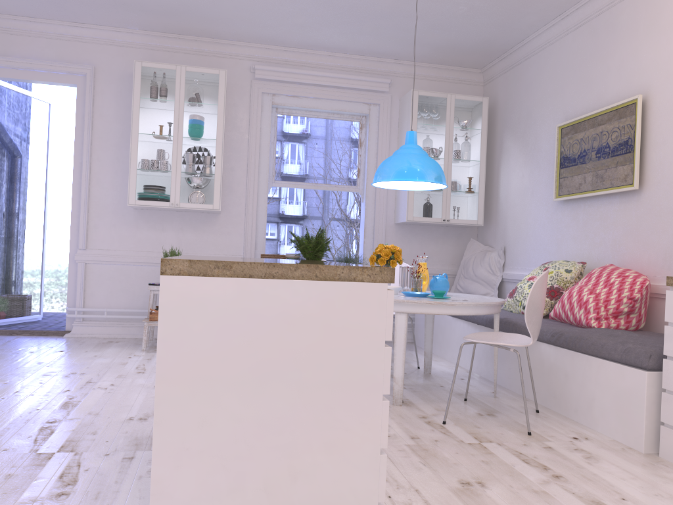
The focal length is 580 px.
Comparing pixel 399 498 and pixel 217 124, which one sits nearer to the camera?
pixel 399 498

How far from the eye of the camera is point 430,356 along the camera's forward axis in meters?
4.44

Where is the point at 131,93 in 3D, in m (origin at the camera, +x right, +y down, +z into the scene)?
(-1.97, -1.52, 5.60)

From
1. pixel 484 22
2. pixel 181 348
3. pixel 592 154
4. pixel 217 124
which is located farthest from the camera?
pixel 217 124

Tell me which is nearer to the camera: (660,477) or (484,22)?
(660,477)

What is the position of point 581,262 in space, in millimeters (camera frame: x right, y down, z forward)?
(1792, 75, 4267)

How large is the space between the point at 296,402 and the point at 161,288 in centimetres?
49

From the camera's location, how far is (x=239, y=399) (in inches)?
63.0

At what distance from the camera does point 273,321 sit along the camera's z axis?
5.31 feet

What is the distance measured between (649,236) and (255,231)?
353cm

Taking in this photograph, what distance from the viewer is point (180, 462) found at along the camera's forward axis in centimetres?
157

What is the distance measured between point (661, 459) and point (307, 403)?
6.42 feet

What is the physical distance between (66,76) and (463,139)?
3.88 meters

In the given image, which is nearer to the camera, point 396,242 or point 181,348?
point 181,348

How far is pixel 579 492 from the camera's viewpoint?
2248mm

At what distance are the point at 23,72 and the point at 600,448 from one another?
5.62m

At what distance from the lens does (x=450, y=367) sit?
4.74 m

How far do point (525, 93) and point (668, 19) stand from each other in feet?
5.80

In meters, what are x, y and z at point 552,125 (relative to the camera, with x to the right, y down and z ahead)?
(1.85, -1.08, 4.98)

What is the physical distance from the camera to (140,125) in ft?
17.2

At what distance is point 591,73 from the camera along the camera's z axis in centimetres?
449

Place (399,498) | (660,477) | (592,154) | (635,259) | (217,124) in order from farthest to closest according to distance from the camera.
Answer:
(217,124)
(592,154)
(635,259)
(660,477)
(399,498)

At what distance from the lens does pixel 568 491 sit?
2.25m
